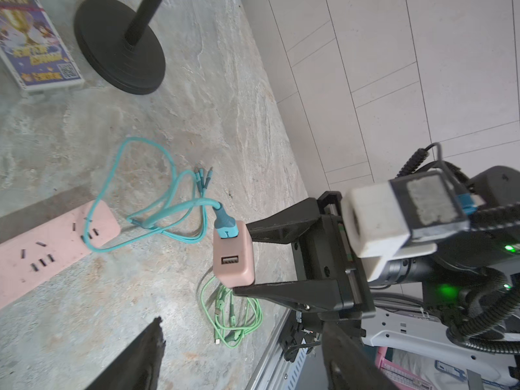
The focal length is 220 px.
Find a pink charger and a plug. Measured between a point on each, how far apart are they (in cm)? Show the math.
Pink charger: pixel (233, 256), depth: about 15.5 cm
Plug: pixel (225, 225), depth: about 15.2 cm
Gap across the image: about 2.2 cm
Depth gap = 15.5 - 15.2 = 0.3 cm
Distance = sqrt(gap across the image^2 + depth gap^2) = sqrt(2.2^2 + 0.3^2) = 2.2 cm
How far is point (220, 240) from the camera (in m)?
0.159
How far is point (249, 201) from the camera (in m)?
0.457
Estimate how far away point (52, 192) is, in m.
0.227
